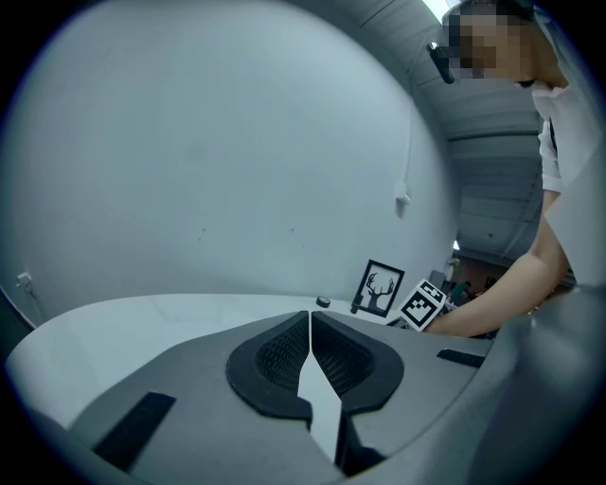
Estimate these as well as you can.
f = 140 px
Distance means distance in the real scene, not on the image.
Input: Say how far point (425, 143) is from point (386, 260).
Output: 98.0 centimeters.
Input: Depth reading at point (386, 260)?
Output: 70.2 centimeters.
Input: Camera-to-point (381, 214) range?
Output: 61.9 centimeters.
Input: I want to know how far point (222, 228) is from the camera.
Output: 35.0 centimeters.
Input: Which is the more faraway one, point (240, 268) or point (350, 146)?
Output: Point (350, 146).
Input: does point (334, 135) sit further than 34 centimeters away from the lens
Output: Yes.
